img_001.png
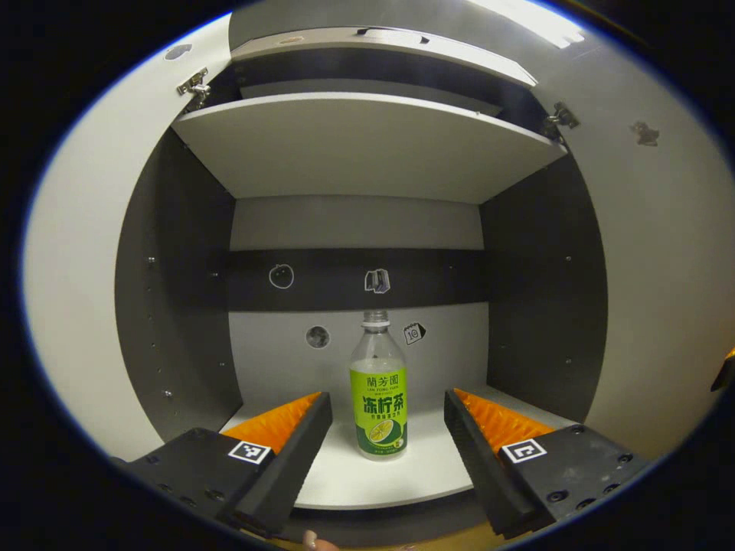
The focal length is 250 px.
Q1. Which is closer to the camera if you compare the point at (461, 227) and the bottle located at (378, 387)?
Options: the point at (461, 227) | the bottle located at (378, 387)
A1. the bottle located at (378, 387)

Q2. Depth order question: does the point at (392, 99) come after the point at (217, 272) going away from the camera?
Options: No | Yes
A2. No

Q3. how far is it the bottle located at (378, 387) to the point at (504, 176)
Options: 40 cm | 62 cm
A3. 40 cm

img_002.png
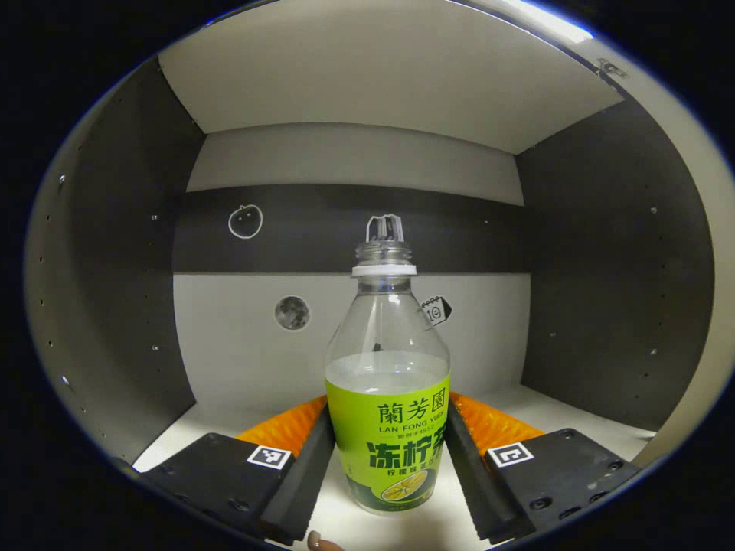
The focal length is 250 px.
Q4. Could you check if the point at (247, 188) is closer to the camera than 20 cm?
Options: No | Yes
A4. No

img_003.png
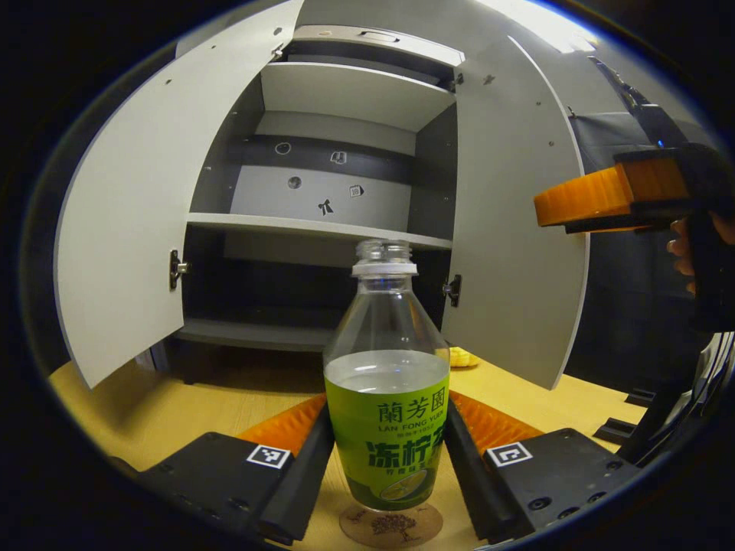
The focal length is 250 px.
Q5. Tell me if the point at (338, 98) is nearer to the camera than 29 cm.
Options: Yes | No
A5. No

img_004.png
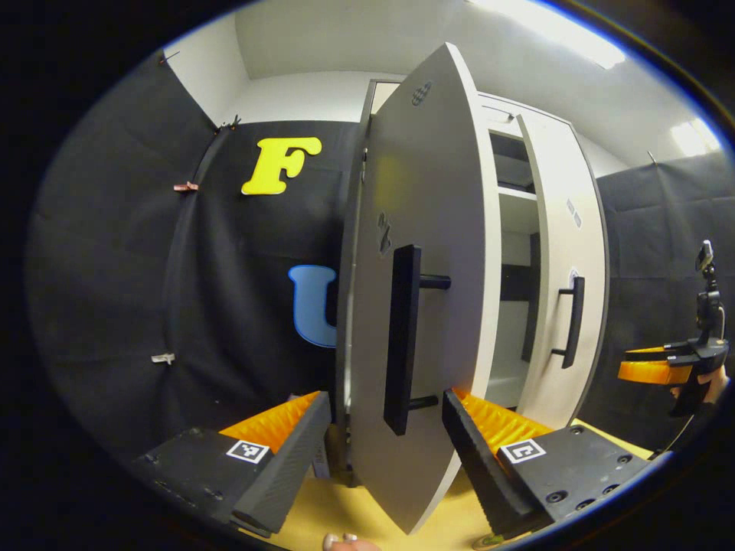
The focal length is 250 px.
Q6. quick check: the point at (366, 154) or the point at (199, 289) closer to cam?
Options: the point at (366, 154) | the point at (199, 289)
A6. the point at (366, 154)

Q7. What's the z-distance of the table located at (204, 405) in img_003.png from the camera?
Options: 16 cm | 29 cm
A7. 29 cm

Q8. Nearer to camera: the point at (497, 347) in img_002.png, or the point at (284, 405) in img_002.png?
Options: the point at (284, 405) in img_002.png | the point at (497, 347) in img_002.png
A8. the point at (284, 405) in img_002.png

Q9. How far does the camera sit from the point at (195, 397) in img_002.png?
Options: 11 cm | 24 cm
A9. 24 cm

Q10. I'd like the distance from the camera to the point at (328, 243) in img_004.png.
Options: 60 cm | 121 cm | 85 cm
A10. 85 cm

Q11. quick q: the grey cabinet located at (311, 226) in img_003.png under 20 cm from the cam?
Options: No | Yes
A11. No

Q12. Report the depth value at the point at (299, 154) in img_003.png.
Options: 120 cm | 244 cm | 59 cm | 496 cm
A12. 59 cm

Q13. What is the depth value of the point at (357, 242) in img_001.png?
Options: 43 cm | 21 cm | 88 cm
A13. 43 cm

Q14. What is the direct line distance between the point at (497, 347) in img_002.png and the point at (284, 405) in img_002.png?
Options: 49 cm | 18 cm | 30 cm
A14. 30 cm

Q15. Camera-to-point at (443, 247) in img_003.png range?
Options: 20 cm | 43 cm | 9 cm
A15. 43 cm

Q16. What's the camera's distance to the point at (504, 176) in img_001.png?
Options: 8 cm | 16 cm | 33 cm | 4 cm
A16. 33 cm

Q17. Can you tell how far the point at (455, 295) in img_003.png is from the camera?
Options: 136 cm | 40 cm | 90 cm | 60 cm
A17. 40 cm

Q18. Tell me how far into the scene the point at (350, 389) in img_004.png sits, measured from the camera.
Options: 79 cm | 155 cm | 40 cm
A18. 40 cm

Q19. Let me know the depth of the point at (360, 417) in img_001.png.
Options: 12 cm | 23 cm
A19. 23 cm

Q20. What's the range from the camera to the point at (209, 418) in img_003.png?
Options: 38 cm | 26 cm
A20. 26 cm

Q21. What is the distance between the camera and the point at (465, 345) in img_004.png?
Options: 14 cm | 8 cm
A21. 14 cm

